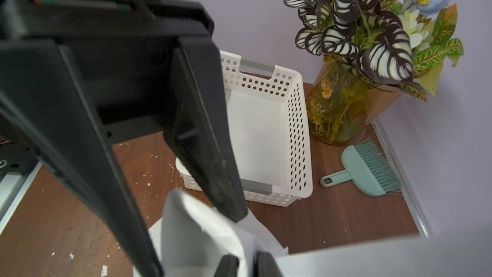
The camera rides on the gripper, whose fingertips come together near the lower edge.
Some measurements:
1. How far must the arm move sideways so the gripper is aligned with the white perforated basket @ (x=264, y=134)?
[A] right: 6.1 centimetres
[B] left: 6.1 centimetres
A
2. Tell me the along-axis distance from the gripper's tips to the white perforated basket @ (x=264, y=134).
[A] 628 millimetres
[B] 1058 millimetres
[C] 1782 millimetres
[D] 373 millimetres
D
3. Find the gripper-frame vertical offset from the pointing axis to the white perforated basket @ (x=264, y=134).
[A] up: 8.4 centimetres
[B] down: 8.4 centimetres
B
